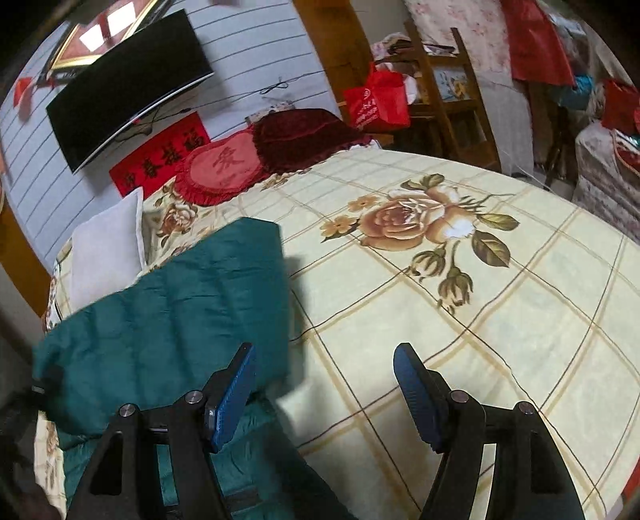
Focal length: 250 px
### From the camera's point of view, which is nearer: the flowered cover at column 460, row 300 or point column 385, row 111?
the flowered cover at column 460, row 300

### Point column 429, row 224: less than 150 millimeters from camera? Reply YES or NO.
NO

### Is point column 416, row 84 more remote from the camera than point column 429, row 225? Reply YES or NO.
YES

